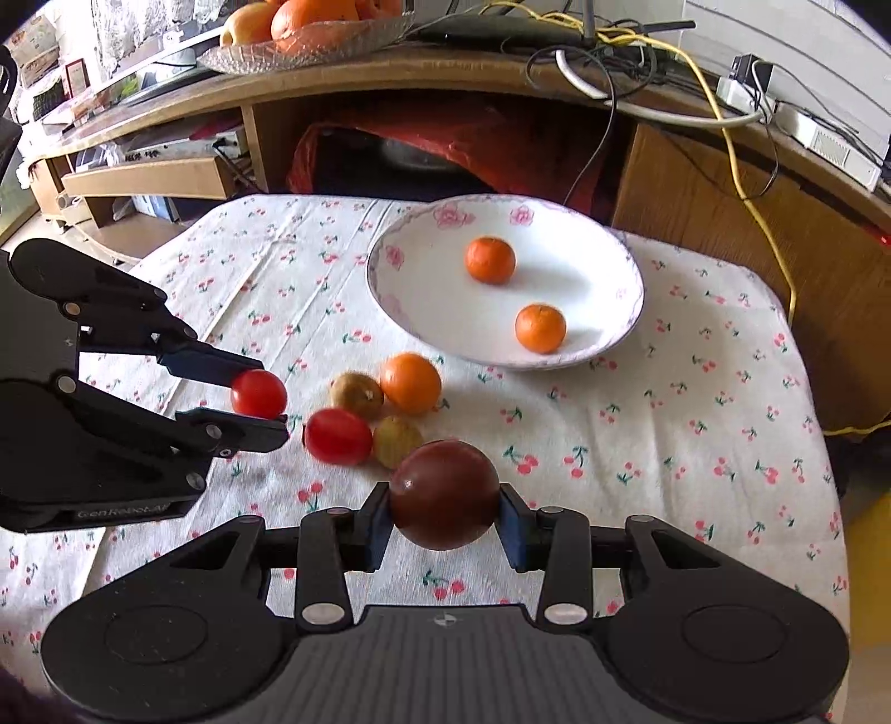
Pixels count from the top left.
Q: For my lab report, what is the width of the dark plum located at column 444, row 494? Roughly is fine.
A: That'd be about 0.03 m.
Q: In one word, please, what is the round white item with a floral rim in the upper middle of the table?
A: Plate
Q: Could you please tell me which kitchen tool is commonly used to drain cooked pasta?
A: A colander
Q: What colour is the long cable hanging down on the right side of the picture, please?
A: Yellow
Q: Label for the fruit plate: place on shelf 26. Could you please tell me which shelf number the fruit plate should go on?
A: Shelf 26
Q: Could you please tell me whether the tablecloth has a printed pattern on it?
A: Yes, it does.
